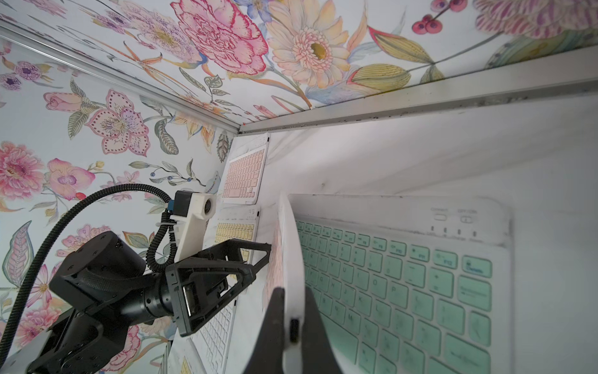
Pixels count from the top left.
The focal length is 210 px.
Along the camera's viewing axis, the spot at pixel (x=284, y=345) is 0.072 m out.
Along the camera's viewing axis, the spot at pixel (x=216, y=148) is 0.734 m out.
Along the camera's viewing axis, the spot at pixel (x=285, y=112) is 0.455 m out.
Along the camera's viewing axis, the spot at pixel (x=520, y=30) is 0.149 m out.
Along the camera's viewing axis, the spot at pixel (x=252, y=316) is 0.342 m out.
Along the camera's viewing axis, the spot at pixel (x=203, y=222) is 0.284 m out.
